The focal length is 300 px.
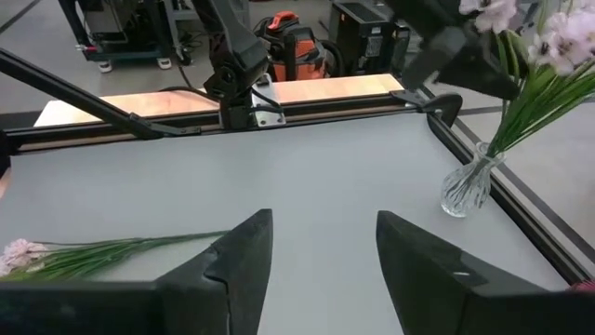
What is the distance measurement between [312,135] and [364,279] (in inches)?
10.34

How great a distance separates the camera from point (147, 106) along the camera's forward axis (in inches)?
23.09

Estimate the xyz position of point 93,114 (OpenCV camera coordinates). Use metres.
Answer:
(-0.304, -0.080, 0.441)

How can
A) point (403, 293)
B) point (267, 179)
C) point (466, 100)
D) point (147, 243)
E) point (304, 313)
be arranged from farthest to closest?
point (466, 100)
point (267, 179)
point (147, 243)
point (304, 313)
point (403, 293)

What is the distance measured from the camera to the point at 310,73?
1.749 metres

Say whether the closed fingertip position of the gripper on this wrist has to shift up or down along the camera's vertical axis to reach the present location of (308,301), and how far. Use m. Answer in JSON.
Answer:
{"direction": "down", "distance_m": 0.129}

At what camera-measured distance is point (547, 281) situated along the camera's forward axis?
1.198ft

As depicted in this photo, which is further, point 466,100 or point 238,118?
point 466,100

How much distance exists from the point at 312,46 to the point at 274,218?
1493 millimetres

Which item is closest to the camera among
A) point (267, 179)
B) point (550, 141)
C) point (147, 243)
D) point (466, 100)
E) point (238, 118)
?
point (147, 243)

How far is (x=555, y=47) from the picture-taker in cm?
22.2

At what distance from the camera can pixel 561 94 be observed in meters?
0.261

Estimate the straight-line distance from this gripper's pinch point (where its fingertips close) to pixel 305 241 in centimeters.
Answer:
28.8

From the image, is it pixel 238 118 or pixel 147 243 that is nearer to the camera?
pixel 147 243

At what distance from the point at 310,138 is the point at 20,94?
2.519m

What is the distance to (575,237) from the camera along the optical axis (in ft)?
4.735

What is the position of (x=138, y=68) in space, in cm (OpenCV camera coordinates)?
(-127.8, -80.4, 238.4)

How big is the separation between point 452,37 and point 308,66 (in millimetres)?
1552

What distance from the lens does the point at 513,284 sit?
0.059 meters

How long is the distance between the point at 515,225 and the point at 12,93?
288.0 cm

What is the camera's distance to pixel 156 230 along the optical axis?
0.385 metres

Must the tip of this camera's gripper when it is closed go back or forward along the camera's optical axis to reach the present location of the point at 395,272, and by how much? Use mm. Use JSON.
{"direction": "back", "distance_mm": 20}

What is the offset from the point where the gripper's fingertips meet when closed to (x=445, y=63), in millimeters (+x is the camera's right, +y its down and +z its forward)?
(109, -104, 133)

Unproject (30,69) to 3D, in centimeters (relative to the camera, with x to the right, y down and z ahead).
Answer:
(-34.5, -12.8, 38.2)

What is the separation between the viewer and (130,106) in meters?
0.585

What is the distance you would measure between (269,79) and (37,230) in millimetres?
461
